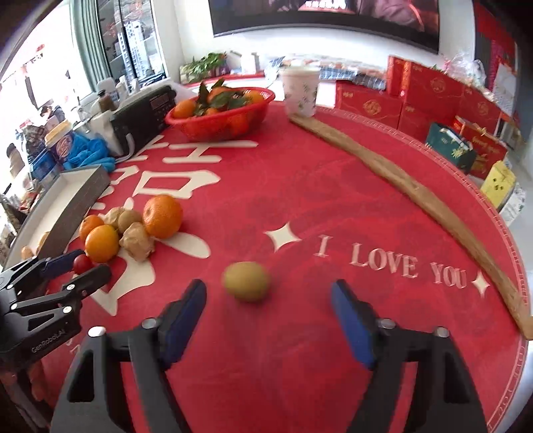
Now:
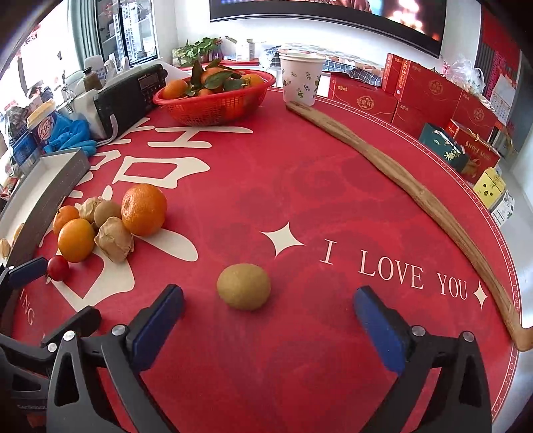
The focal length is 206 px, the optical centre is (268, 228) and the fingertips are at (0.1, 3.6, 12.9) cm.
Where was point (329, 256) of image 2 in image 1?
[325, 249]
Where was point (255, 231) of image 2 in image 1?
[259, 231]
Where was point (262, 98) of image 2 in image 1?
[264, 113]
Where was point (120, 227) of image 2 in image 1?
[142, 231]
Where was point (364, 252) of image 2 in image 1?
[357, 245]
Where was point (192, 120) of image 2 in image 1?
[202, 137]
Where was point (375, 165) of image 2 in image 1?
[370, 168]
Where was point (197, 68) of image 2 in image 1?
[203, 91]
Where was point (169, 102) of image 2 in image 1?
[179, 122]
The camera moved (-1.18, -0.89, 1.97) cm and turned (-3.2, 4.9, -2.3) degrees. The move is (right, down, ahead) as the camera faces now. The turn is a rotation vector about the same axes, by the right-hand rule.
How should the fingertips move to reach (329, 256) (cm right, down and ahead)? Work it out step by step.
Match in image 1: (325, 249)
Lens distortion: small
Corrected for the turn = (325, 249) rotated by (3.2, -4.9, 2.3) degrees = (306, 239)
Parallax in x = 306 - 329 = -23 px
Pixels from centre = 306 - 268 = 38 px
Depth = (focal length · move right - pixels from centre · move ahead) / parallax = (206 · (-1.18) - 38 · 1.97) / (-23) = (-243.08 - 74.86) / (-23) = -317.94 / (-23) = 13.8 cm
Right of the camera ≈ 4.3 cm
Down from the camera ≈ 2.0 cm
From the fingertips = (right, down, depth) - fingertips = (4.3, 2.0, 13.8) - (0.1, 3.6, 12.9) = (4.2, -1.6, 0.9) cm
Between the fingers? maybe
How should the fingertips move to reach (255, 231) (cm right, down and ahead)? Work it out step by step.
Match in image 1: (259, 231)
Lens distortion: small
Corrected for the turn = (259, 231) rotated by (3.2, -4.9, 2.3) degrees = (241, 219)
Parallax in x = 241 - 255 = -14 px
Pixels from centre = 241 - 268 = -27 px
Depth = (focal length · move right - pixels from centre · move ahead) / parallax = (206 · (-1.18) - (-27) · 1.97) / (-14) = (-243.08 - (-53.19)) / (-14) = -189.89 / (-14) = 13.6 cm
Right of the camera = (x - centre x) · depth / focal length = (255 - 268) · 13.6 / 206 = -0.9 cm
Down from the camera = (y - centre y) · depth / focal length = (231 - 228) · 13.6 / 206 = 0.2 cm
From the fingertips = (right, down, depth) - fingertips = (-0.9, 0.2, 13.6) - (0.1, 3.6, 12.9) = (-1.0, -3.4, 0.7) cm
Between the fingers? no
